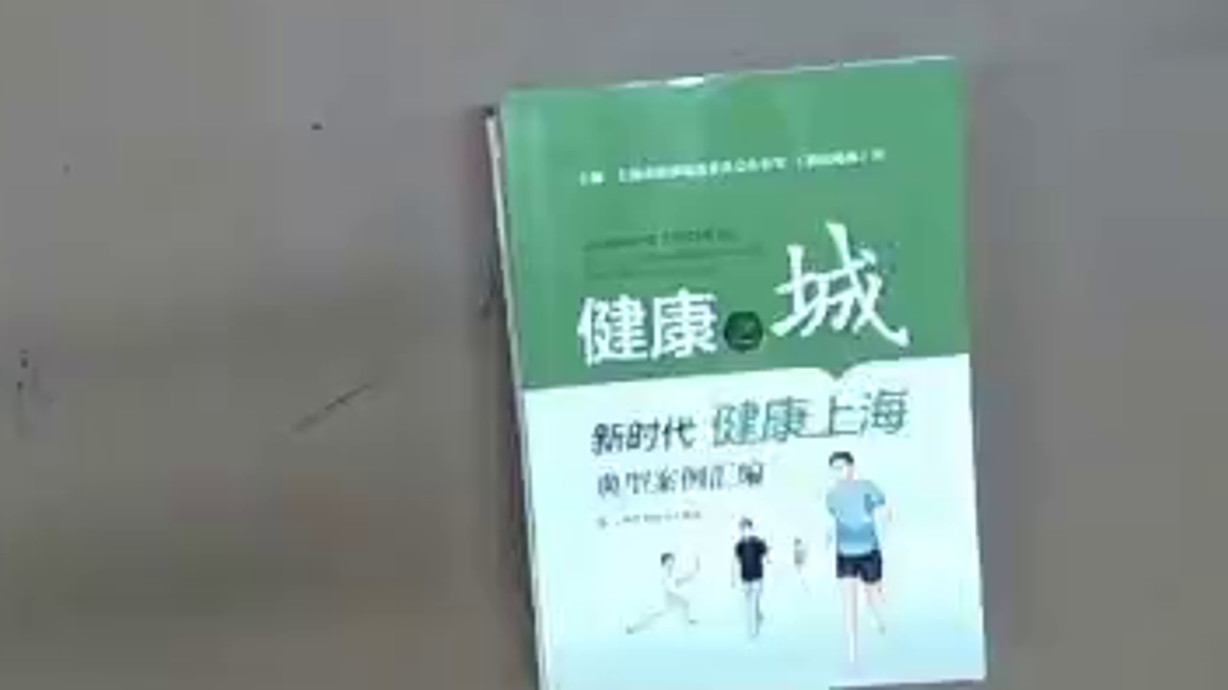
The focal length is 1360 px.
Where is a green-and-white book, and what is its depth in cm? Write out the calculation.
Pixel: (743, 387)
Edge pixels: (515, 398), (972, 368)
Size in the image = sqrt((972 - 515)^2 + (398 - 368)^2) = 458 px
Physical size: about 17.6 cm
Depth = focal length * physical size / size in the image = 1360 * 17.6 / 458 = 52.3 cm
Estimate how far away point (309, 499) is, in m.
0.565
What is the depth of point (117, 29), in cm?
54.6
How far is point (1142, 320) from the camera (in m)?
0.559
